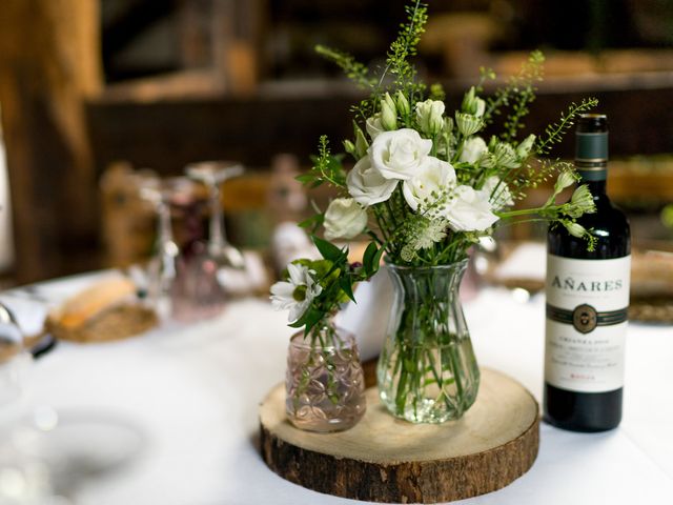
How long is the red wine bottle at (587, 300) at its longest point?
roughly 305 mm
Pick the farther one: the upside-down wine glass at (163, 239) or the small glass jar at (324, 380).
the upside-down wine glass
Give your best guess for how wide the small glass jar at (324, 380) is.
roughly 76 mm
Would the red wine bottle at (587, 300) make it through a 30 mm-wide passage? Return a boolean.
false
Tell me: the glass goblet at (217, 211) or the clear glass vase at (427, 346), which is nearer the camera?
the clear glass vase
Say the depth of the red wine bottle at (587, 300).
roughly 1171 mm
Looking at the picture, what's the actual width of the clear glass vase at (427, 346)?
roughly 84 mm
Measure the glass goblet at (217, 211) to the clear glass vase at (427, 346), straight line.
roughly 575 mm
